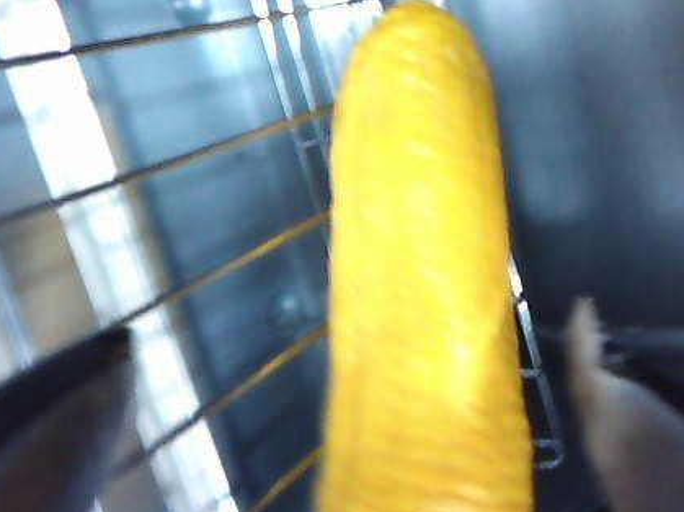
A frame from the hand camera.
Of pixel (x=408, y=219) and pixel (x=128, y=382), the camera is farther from pixel (x=408, y=219).
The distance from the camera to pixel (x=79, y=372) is 3.7 in.
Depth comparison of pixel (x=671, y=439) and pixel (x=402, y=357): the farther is pixel (x=402, y=357).
